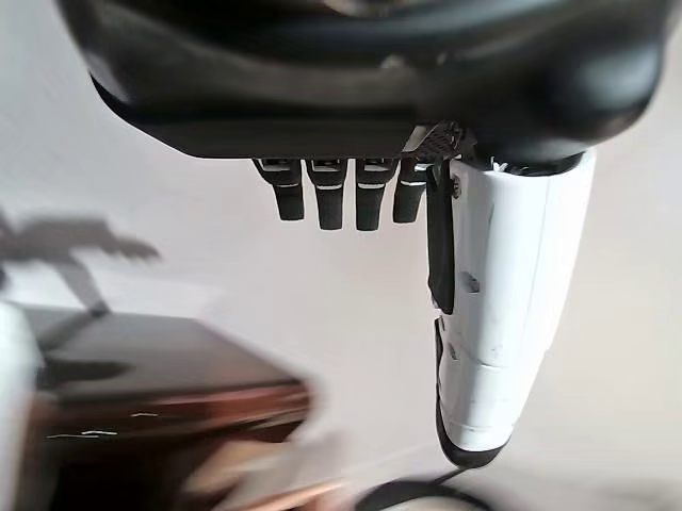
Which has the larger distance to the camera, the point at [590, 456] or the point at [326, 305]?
The point at [590, 456]

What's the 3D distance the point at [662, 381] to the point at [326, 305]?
1.24 m

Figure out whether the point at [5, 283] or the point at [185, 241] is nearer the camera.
The point at [5, 283]

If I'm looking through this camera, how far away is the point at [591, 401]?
1.30 m

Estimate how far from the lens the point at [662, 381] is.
1.20 m

